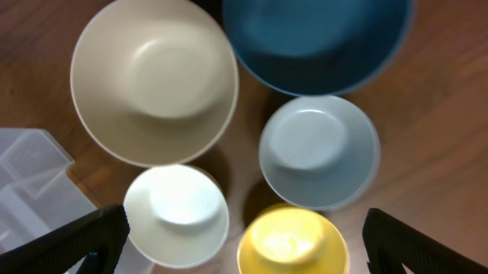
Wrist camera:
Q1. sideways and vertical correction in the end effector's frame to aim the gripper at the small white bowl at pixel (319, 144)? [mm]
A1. Right 91 mm, down 60 mm.

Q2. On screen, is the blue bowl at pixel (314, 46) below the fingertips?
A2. No.

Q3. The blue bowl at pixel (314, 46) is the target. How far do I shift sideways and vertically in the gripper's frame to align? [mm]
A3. Right 82 mm, up 48 mm.

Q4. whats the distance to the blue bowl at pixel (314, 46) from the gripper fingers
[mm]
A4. 249 mm.

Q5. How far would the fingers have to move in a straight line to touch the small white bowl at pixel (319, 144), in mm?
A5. 221 mm.

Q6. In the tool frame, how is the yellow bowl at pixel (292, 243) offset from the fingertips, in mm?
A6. Right 63 mm, down 180 mm, forward 155 mm.

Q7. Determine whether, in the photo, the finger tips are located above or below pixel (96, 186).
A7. Below.

